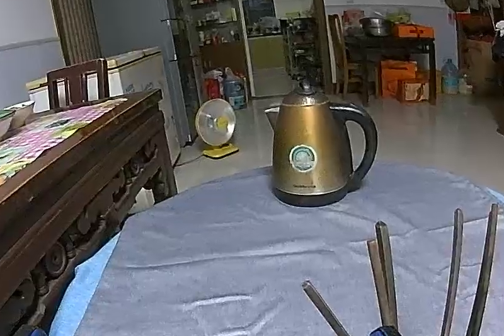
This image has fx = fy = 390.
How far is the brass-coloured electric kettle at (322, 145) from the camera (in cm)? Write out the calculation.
Real size ≈ 22.2 cm
Edge pixels: (318, 89), (328, 204)
Size in the image = sqrt((328 - 318)^2 + (204 - 89)^2) = 115 px
Distance from the camera = focal length * real size / size in the image = 390 * 22.2 / 115 = 75.3 cm
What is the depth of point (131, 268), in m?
0.641
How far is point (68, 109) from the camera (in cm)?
113.0
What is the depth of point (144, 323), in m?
0.519
